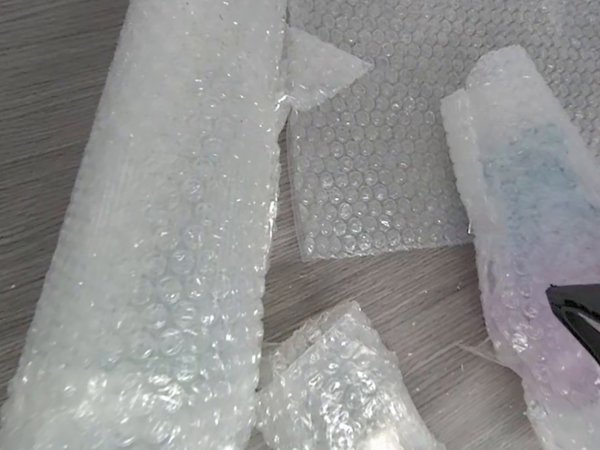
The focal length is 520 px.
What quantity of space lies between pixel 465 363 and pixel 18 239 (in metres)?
0.264

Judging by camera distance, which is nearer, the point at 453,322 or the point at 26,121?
the point at 26,121

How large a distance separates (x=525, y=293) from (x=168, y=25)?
0.748 feet

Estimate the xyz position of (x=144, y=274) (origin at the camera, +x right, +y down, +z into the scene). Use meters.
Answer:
(-0.058, 0.017, 0.203)

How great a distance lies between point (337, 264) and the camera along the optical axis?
316 millimetres

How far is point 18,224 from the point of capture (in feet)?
0.918

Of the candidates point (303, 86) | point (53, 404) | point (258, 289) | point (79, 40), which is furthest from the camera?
point (79, 40)

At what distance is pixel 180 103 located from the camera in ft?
0.743

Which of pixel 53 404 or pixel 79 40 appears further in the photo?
pixel 79 40

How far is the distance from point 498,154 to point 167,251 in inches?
7.96

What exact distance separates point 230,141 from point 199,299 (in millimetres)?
67

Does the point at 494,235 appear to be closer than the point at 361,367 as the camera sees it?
No

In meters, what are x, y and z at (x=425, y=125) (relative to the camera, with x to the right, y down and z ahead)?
(0.088, -0.065, 0.351)

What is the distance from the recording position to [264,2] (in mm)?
269

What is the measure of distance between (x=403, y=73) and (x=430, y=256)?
0.120 metres

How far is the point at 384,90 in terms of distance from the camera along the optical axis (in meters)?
0.347

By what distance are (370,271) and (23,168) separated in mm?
201

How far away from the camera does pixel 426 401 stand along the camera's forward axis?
0.312 meters

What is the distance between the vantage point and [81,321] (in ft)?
0.649

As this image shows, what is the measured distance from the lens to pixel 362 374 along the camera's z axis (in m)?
0.249

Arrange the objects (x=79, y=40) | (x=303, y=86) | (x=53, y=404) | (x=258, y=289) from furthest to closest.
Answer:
(x=79, y=40), (x=303, y=86), (x=258, y=289), (x=53, y=404)

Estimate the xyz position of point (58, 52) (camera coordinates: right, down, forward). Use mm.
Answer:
(-136, -93, 304)

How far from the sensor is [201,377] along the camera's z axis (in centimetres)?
20.3
